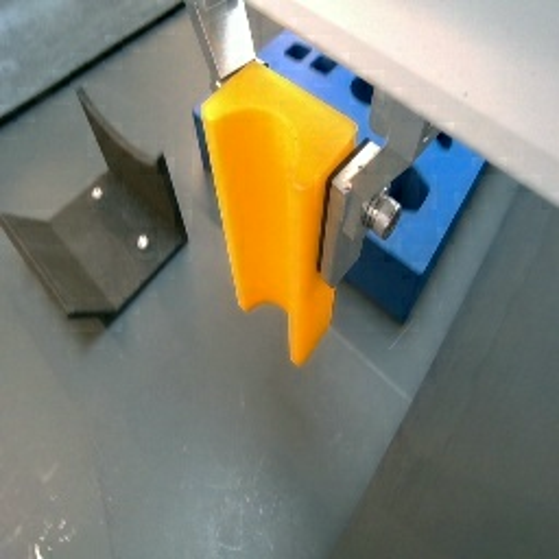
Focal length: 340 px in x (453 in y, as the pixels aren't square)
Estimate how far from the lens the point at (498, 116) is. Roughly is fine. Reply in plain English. Estimated at 6 cm.
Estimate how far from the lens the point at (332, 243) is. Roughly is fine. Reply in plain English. Estimated at 11 cm.
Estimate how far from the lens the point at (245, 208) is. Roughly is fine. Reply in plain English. Estimated at 14 cm.
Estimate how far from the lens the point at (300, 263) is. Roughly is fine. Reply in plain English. Estimated at 12 cm.
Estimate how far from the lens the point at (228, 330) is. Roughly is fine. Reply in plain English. Estimated at 27 cm.
